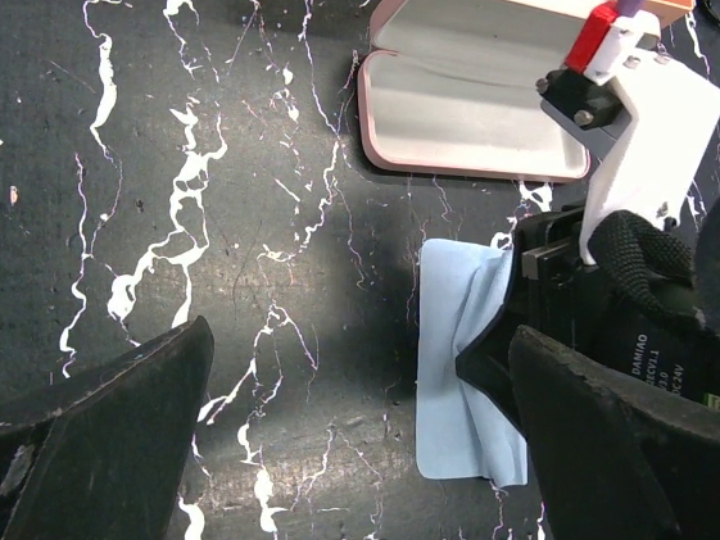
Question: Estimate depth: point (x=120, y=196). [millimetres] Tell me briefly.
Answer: Roughly 236 mm.

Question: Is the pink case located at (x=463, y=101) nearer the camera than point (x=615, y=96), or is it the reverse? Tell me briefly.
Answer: Should be point (x=615, y=96).

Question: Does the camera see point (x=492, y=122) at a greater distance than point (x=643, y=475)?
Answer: yes

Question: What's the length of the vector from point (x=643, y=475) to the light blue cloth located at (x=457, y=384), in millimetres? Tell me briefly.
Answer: roughly 213 mm

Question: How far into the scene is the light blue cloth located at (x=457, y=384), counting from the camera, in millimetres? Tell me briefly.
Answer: Somewhere near 287 mm.

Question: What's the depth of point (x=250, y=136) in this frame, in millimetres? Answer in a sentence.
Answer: The camera is 266 mm from point (x=250, y=136).

